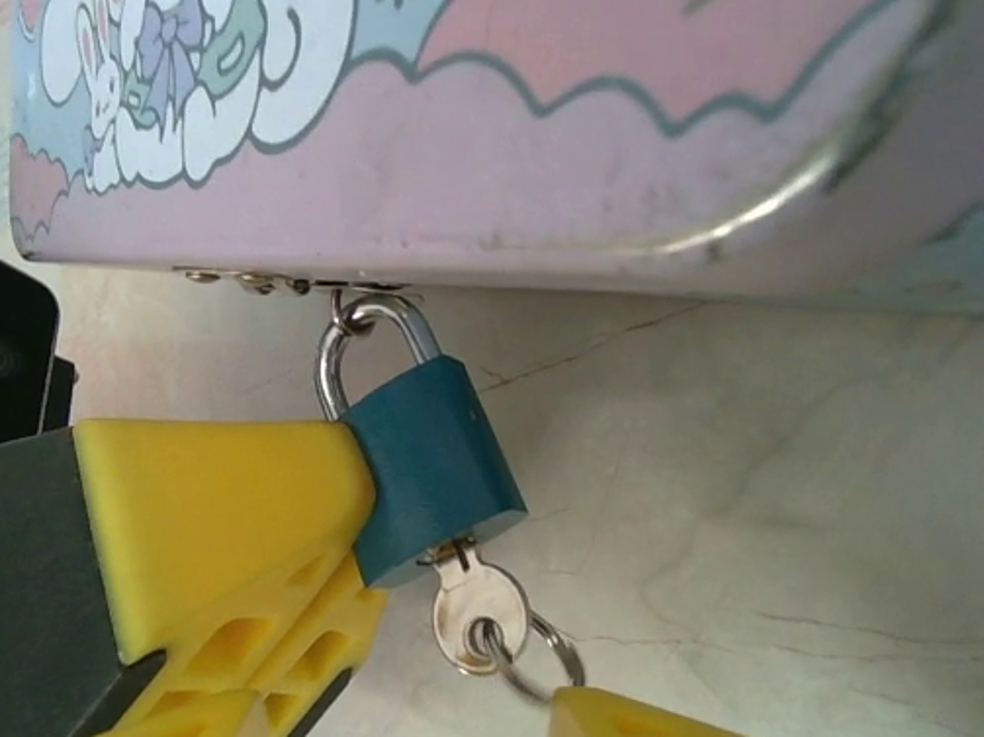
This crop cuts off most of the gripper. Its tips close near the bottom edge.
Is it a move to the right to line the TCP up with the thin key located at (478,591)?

Yes.

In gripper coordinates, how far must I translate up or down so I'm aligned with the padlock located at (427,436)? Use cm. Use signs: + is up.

2.7

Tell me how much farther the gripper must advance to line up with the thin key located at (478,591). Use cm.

2.2

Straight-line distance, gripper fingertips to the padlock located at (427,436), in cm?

3.7

